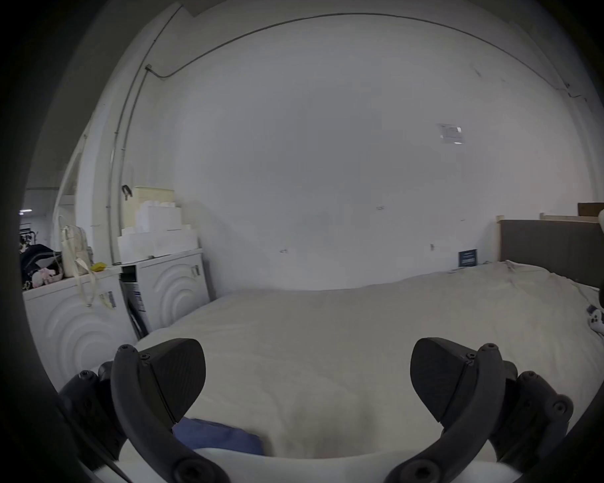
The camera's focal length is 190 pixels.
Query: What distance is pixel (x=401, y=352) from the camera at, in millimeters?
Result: 418
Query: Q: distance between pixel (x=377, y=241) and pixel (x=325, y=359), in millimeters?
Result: 827
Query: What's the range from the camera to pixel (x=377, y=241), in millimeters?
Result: 1104
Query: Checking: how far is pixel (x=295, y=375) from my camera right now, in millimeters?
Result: 409
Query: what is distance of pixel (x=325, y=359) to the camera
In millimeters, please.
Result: 461
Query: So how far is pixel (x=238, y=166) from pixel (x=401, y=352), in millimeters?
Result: 1408
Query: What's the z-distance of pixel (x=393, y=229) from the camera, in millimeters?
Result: 1080
